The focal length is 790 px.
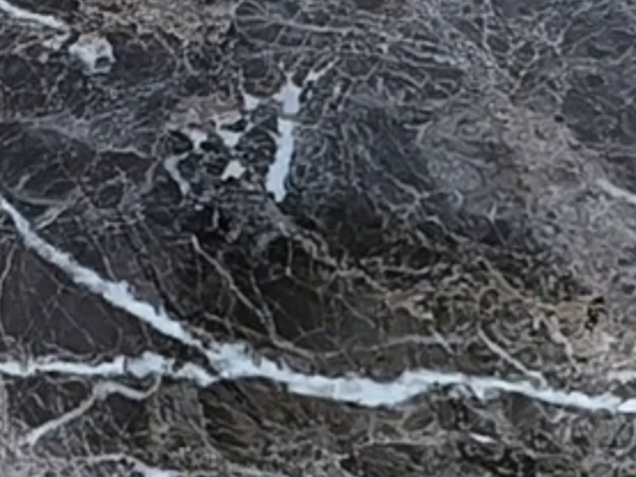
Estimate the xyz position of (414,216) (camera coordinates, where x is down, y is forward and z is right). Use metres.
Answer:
(-0.007, 0.238, 0.029)

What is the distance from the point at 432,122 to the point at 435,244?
0.130ft

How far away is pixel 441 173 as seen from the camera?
242mm

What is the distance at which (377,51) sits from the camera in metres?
0.252

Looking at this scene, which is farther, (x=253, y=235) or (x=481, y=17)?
(x=481, y=17)

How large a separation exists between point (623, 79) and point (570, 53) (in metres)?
0.021

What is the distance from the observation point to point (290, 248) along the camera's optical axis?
234 mm

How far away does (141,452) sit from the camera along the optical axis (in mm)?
218

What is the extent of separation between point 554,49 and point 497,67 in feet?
0.075

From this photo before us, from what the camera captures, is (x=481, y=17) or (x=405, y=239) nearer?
(x=405, y=239)

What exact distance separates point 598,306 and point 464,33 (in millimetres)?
101

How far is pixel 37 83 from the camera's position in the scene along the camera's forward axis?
24.5 centimetres

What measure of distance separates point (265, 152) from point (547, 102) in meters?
0.094

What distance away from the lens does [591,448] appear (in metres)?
0.222

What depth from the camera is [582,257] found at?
0.237 m

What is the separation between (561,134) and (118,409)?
0.535 ft

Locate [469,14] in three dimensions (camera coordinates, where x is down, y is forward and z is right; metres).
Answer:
(-0.076, 0.257, 0.050)

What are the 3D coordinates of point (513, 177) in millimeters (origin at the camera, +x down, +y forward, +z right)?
(-19, 242, 61)

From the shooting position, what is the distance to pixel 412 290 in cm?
23.3

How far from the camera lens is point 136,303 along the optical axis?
0.229m
